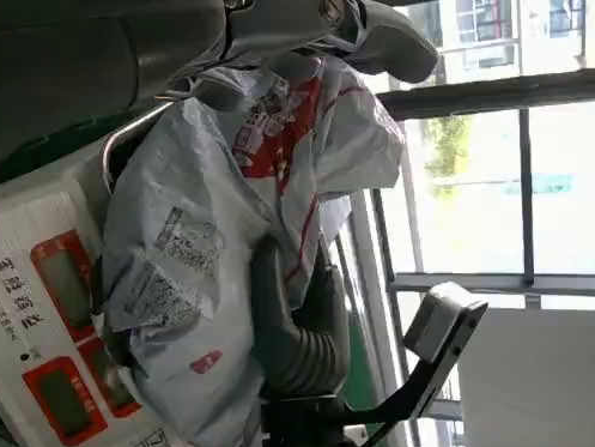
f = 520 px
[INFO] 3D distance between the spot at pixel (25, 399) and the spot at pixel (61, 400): 24 mm
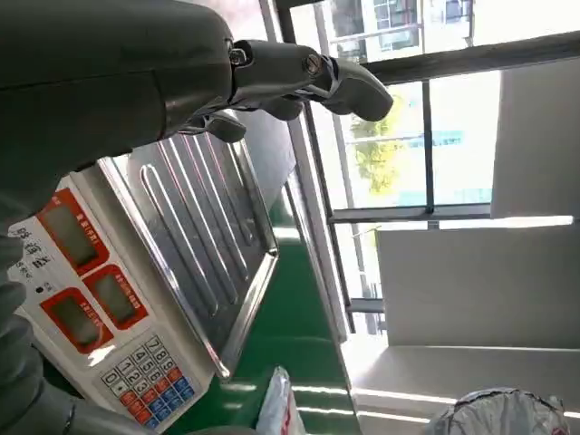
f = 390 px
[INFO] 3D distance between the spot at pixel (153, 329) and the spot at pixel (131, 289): 58 mm
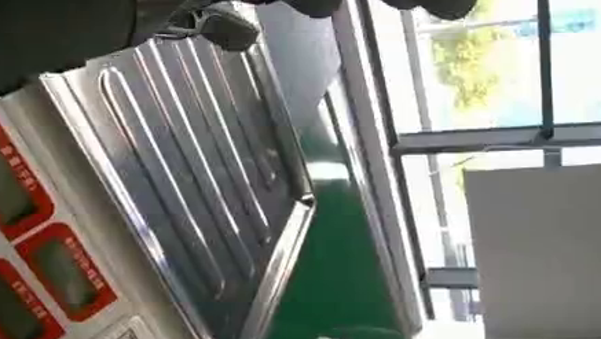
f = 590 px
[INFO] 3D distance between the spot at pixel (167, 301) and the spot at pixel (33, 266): 108 mm
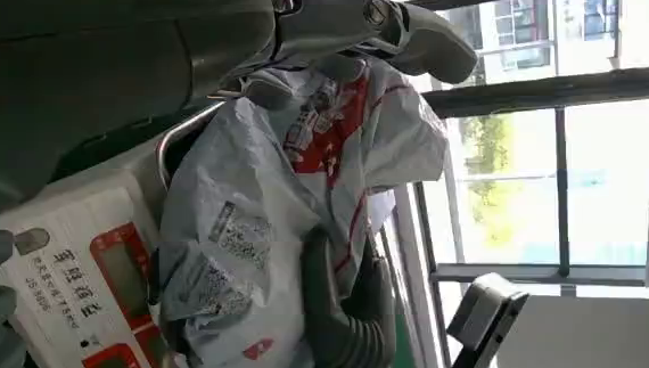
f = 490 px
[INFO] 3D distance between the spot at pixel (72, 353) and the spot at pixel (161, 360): 64 mm
